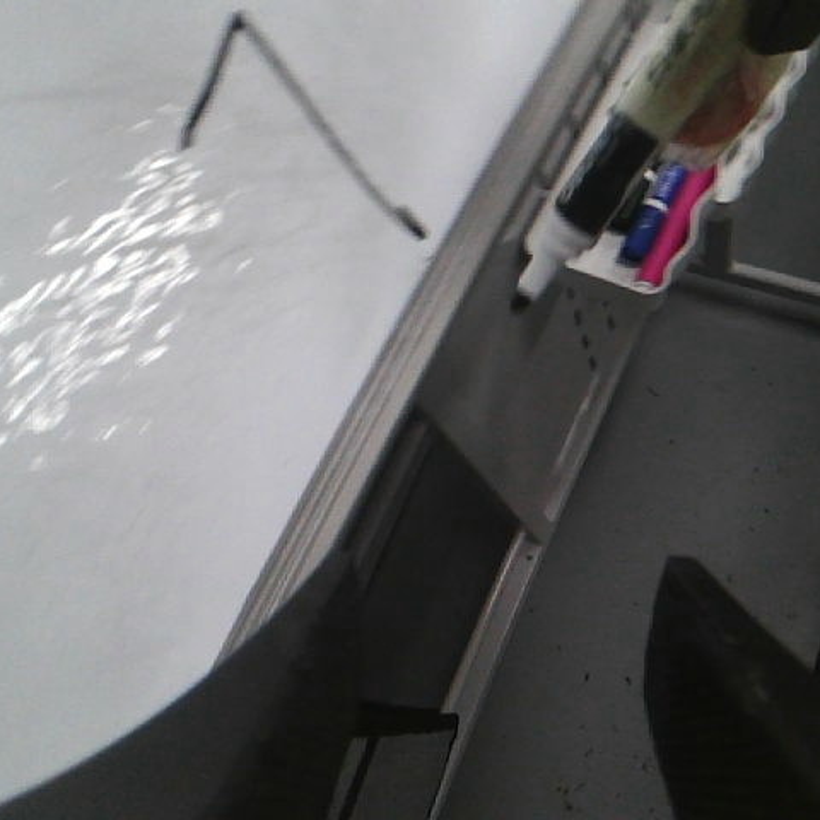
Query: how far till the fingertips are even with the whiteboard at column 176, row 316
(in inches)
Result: Roughly 6 inches.
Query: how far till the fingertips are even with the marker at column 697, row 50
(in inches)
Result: Roughly 4 inches.
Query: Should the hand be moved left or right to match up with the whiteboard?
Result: Left, as far as I can tell.
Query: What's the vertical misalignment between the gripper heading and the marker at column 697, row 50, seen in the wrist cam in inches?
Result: Roughly 3 inches up.
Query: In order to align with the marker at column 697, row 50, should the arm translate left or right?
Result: Right, as far as I can tell.
